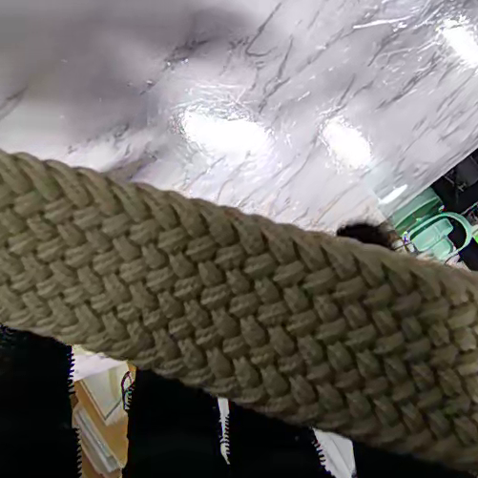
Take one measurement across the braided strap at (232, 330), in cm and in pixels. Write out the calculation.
True size ≈ 2.8 cm
Edge pixels: (214, 394), (265, 218)
Size in pixels = √((265 - 214)² + (394 - 218)²) = 183 px
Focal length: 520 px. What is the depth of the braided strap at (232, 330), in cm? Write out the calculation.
Depth = focal length · true size / size in pixels = 520 · 2.8 / 183 = 8.0 cm
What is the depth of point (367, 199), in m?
0.604
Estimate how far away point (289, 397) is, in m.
0.079
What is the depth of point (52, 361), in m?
0.113
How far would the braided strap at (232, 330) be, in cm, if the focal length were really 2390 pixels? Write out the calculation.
Depth = focal length · true size / size in pixels = 2390 · 2.8 / 183 = 36.6 cm
